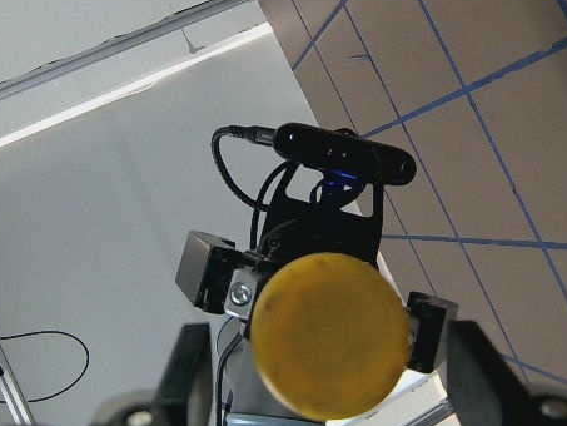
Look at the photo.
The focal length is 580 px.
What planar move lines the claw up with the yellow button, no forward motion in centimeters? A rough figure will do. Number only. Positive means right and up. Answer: [+0, +1]
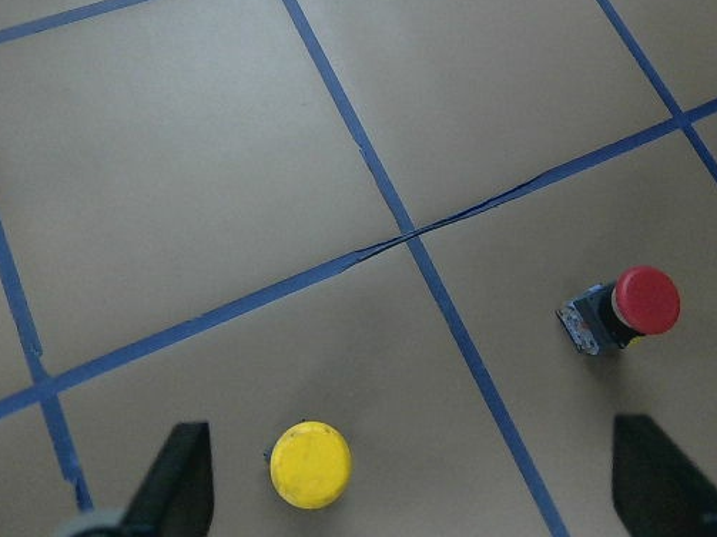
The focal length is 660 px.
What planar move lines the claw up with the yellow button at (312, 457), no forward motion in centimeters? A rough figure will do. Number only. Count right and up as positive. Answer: [-3, -8]
